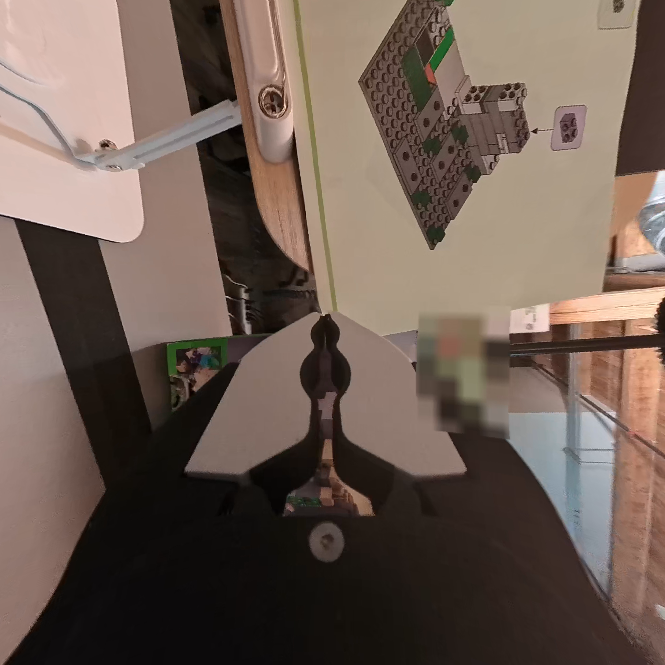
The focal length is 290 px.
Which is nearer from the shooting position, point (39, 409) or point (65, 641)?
point (65, 641)

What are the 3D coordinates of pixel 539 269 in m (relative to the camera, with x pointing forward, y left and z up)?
(0.173, -0.118, 0.036)

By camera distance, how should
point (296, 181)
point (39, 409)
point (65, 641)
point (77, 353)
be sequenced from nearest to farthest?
point (65, 641), point (296, 181), point (39, 409), point (77, 353)

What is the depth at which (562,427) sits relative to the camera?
4.142m

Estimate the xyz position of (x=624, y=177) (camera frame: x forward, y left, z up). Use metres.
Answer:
(0.175, -0.168, 0.090)

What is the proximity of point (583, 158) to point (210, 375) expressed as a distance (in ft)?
0.961

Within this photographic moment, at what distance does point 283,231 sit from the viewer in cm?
14.5

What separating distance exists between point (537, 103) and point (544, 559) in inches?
7.55

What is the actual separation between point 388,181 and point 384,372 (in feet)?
0.323

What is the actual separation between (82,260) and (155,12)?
27.8cm

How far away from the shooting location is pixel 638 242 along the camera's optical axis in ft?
9.812

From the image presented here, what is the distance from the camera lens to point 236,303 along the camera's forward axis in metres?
1.576

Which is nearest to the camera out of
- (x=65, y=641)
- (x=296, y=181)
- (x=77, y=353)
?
(x=65, y=641)

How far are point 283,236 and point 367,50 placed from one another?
0.277ft

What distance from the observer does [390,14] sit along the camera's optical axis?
0.412 feet

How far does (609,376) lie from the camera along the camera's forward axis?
4.033 meters

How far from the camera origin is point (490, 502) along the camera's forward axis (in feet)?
0.195

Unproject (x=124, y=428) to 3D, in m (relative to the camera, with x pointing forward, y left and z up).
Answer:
(0.224, 0.162, -0.075)

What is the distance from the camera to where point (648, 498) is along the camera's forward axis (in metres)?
3.489

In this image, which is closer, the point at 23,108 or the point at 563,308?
the point at 23,108

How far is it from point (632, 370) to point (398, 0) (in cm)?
445.6

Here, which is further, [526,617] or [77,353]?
[77,353]

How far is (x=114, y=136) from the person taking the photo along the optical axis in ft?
0.749
